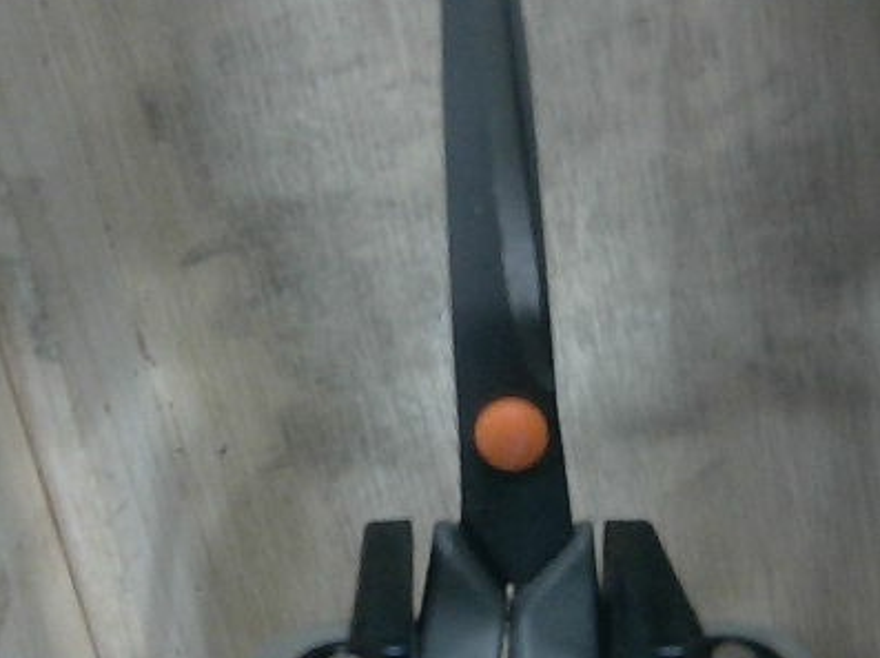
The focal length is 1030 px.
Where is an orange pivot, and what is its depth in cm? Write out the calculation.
Position in the image: (513, 428)
Edge pixels: (512, 397), (512, 470)
Span in pixels = 470 − 397 = 73 px
True span ≈ 1.0 cm
Depth = focal length × true span ÷ span in pixels = 1030 × 1.0 ÷ 73 = 14.1 cm
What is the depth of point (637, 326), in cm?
21.1
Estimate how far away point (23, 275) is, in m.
0.18
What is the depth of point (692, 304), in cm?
21.0
